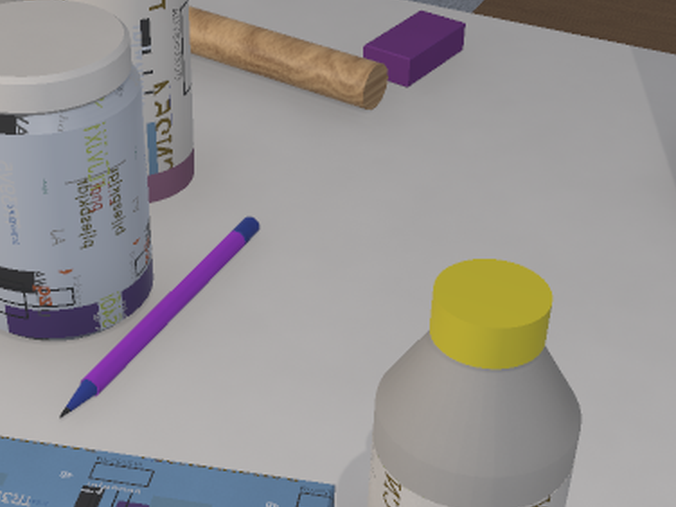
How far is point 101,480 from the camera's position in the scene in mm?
387

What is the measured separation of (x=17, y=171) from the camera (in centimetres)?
45.2

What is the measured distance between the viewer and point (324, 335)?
1.682 ft

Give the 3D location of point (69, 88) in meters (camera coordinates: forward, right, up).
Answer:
(0.443, -0.094, 0.057)

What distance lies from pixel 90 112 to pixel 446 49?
30.8 centimetres

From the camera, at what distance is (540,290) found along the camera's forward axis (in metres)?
0.328

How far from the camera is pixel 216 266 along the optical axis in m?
0.539

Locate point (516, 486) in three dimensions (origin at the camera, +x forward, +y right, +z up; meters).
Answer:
(0.329, 0.046, -0.060)

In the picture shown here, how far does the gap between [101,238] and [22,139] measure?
53 mm

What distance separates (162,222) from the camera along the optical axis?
1.895 ft

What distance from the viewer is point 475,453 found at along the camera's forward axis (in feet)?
1.067

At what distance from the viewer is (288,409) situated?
47.5cm
